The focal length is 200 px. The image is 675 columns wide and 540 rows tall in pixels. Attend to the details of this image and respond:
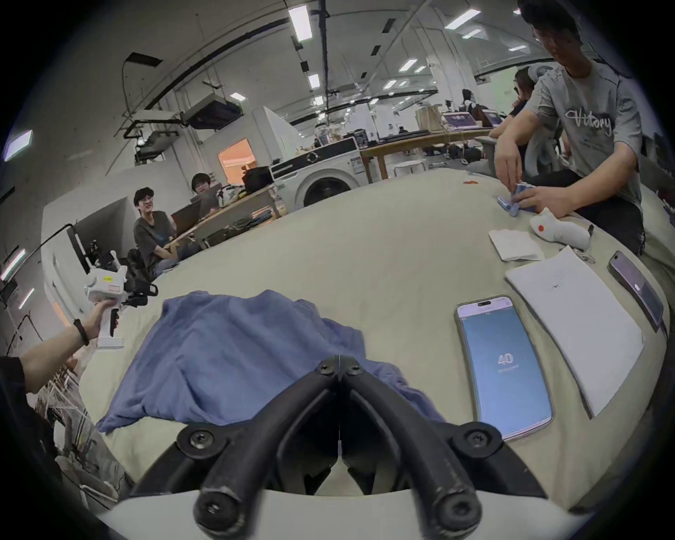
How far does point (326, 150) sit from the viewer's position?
43.88 inches

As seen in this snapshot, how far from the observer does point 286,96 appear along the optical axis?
558.7cm

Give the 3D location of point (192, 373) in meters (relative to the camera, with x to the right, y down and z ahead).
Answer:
(-0.216, 0.155, 0.221)

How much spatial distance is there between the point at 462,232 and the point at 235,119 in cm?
692.5

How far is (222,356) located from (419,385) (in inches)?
10.24

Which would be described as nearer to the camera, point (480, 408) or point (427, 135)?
point (480, 408)

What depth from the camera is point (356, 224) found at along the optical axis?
53.3 cm

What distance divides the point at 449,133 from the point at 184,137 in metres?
6.763

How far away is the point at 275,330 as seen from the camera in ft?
0.773

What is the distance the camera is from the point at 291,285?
372 millimetres

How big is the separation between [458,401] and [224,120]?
267.99 inches

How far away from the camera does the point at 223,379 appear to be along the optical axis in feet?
0.682

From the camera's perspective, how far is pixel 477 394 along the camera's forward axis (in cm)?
11.8

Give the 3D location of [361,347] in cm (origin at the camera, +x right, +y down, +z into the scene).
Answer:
(2.5, 8.1, 19.8)

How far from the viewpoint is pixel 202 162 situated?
183.78 inches

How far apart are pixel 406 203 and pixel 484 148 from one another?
32.40 inches

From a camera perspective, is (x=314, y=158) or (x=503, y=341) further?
(x=314, y=158)

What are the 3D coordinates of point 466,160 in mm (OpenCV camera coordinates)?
(2477, -2095, 2933)

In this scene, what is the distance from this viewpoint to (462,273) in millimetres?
243

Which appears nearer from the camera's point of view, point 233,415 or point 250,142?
point 233,415

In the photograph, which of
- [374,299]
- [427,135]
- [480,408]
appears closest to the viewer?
[480,408]

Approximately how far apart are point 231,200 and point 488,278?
152.4 cm

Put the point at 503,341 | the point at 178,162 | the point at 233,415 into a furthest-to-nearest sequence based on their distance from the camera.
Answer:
the point at 178,162
the point at 233,415
the point at 503,341
